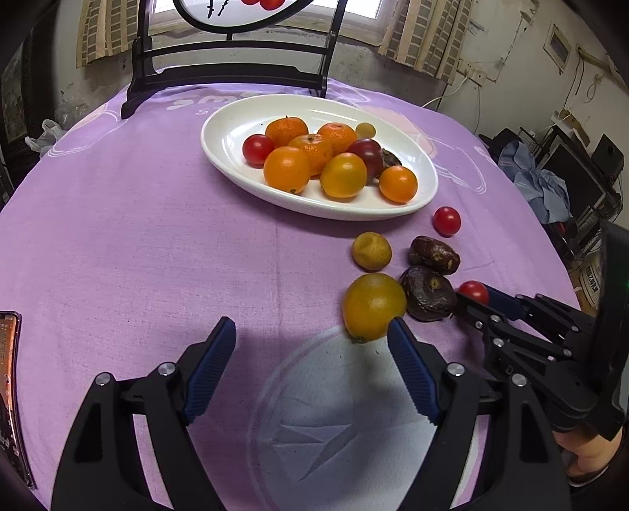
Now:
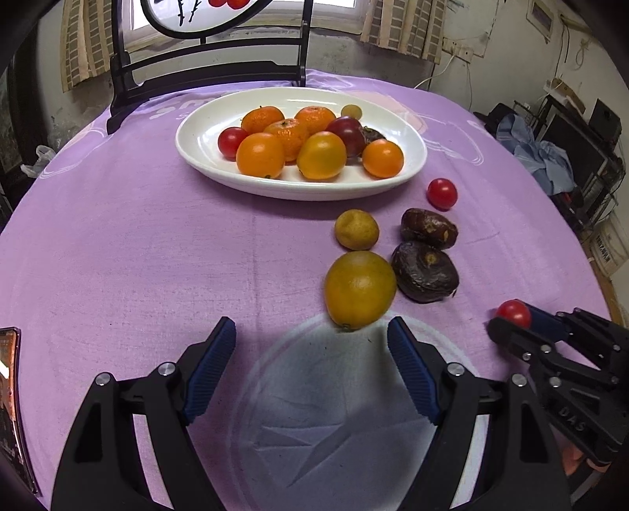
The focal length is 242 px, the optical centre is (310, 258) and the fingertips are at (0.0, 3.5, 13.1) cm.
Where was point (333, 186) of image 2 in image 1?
[354, 209]
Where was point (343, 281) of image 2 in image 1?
[362, 300]
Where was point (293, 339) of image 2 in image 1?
[311, 347]
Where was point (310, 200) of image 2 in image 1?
[331, 218]
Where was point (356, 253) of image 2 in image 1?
[373, 275]
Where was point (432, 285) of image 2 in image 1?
[434, 307]
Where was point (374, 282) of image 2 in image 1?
[389, 303]
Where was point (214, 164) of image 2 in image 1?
[238, 169]
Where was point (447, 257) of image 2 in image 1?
[448, 283]
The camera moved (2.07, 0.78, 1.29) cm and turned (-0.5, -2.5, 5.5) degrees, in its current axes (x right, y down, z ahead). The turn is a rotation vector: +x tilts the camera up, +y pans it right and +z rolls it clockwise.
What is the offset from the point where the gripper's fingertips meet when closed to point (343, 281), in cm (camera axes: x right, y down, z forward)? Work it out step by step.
Match in image 1: (362, 300)
Lens distortion: small
Corrected for the turn = (362, 300) rotated by (0.5, 2.5, -5.5) degrees = (377, 293)
Shift in x = 377 - 343 = 34 px
Pixels from centre = 377 - 310 = 67 px
Depth = (focal length × move right - pixels from centre × move ahead) / shift = (242 × 2.07 - 67 × 1.29) / 34 = (500.94 - 86.43) / 34 = 414.51 / 34 = 12.2 cm
Right of the camera = (x - centre x) × depth / focal length = (343 - 310) × 12.2 / 242 = 1.7 cm
Down from the camera = (y - centre y) × depth / focal length = (281 - 258) × 12.2 / 242 = 1.2 cm
From the fingertips = (right, down, depth) - fingertips = (1.7, 1.2, 12.2) - (0.0, 3.5, 13.1) = (1.7, -2.3, -0.9) cm
Between the fingers? no
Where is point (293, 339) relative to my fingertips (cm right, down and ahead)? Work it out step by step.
Match in image 1: (311, 347)
Lens distortion: small
Corrected for the turn = (311, 347) rotated by (0.5, 2.5, -5.5) degrees = (330, 344)
Shift in x = 330 - 293 = 37 px
Pixels from centre = 330 - 310 = 20 px
Depth = (focal length × move right - pixels from centre × move ahead) / shift = (242 × 2.07 - 20 × 1.29) / 37 = (500.94 - 25.8) / 37 = 475.14 / 37 = 12.8 cm
Right of the camera = (x - centre x) × depth / focal length = (293 - 310) × 12.8 / 242 = -0.9 cm
Down from the camera = (y - centre y) × depth / focal length = (339 - 258) × 12.8 / 242 = 4.3 cm
From the fingertips = (right, down, depth) - fingertips = (-0.9, 4.3, 12.8) - (0.0, 3.5, 13.1) = (-0.9, 0.8, -0.3) cm
Between the fingers? yes
